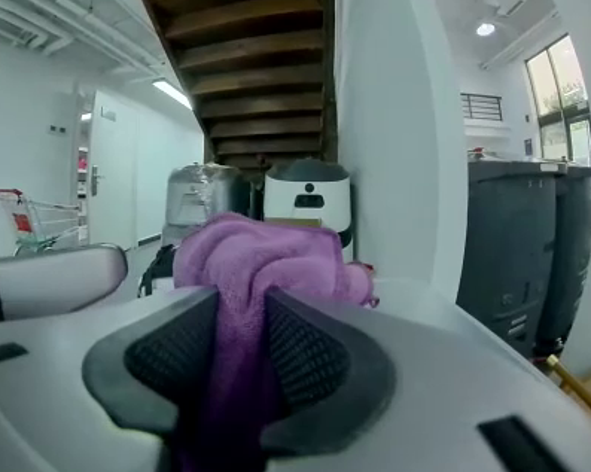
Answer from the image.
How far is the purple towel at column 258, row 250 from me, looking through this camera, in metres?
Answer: Around 0.119 m
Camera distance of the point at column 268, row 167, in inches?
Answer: Around 94.1 in
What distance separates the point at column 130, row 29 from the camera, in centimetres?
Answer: Around 117.0 cm
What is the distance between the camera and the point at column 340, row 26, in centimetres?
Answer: Around 131.6 cm
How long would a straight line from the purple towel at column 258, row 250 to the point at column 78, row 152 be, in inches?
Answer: Around 109.0 in
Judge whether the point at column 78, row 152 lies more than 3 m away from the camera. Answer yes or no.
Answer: No
